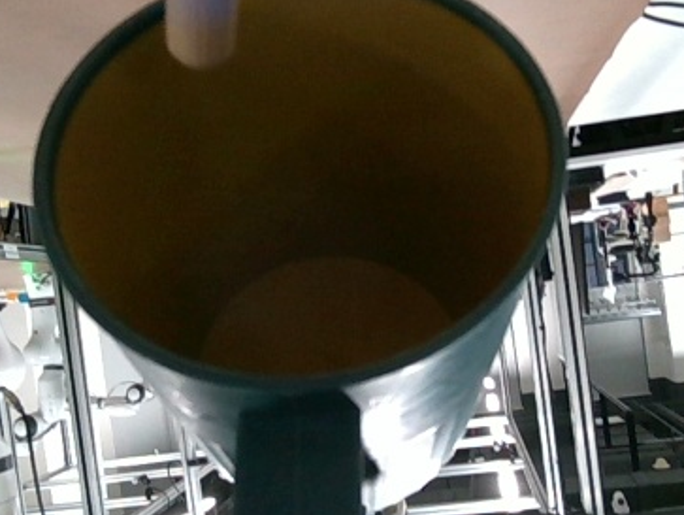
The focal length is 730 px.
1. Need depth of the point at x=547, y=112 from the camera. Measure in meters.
Around 0.122 m.
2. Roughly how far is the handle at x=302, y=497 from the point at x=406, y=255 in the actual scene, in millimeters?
Around 104 mm.
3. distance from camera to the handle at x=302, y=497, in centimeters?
Around 9.9 cm.
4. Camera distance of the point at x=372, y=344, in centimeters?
Around 18.9 cm.
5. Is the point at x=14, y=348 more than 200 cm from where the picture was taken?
No.
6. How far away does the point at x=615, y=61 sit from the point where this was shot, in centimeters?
Around 114.9 cm.
